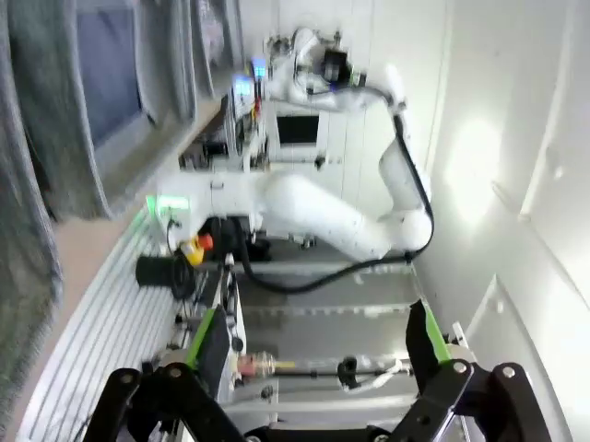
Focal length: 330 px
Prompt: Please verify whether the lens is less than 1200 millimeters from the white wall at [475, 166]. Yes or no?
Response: no

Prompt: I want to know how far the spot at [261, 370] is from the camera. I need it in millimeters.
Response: That's 1157 millimeters.

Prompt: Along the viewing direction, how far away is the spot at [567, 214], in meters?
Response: Close to 1.456 meters.

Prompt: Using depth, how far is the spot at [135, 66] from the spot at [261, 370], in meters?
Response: Approximately 1.085 meters.

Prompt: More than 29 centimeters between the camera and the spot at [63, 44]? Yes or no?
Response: no

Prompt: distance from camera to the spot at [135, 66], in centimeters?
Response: That's 38.5 centimeters.

